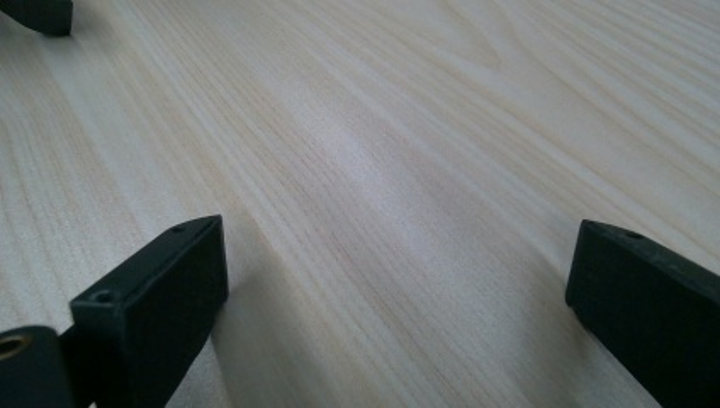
Question: Say the depth of pixel column 683, row 113. Measure in cm. Just the number.
Answer: 12.6

Question: Is pixel column 600, row 354 farther from the camera than pixel column 495, row 170?
Answer: No

Question: Tell me by how much pixel column 579, row 65 is farther from the camera than pixel column 532, row 216. Measure in cm. Just the number.
Answer: 2.9

Question: So how far is pixel column 600, row 354 from pixel column 495, row 170, in cm? Just the number.
Answer: 5.7

